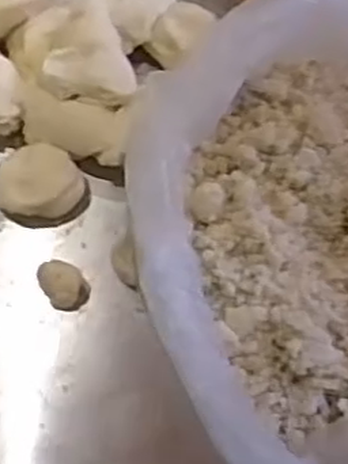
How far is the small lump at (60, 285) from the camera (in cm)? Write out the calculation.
Endpoints: (39, 287), (90, 287)
Physical span ≈ 3.2 cm
Apparent span = 90 − 39 = 51 px
Focal length ≈ 800 px
Distance = focal length × physical span / apparent span = 800 × 3.2 / 51 = 50.2 cm
